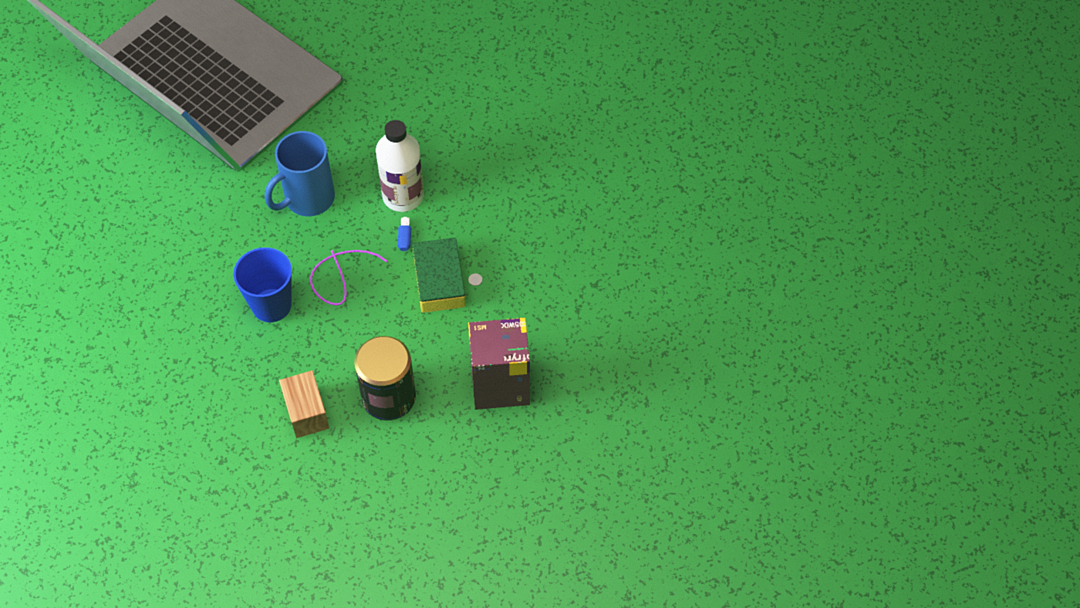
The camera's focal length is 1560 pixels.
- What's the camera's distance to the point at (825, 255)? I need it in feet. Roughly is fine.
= 7
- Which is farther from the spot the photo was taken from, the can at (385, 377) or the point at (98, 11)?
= point at (98, 11)
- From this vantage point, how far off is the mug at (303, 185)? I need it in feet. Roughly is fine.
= 7
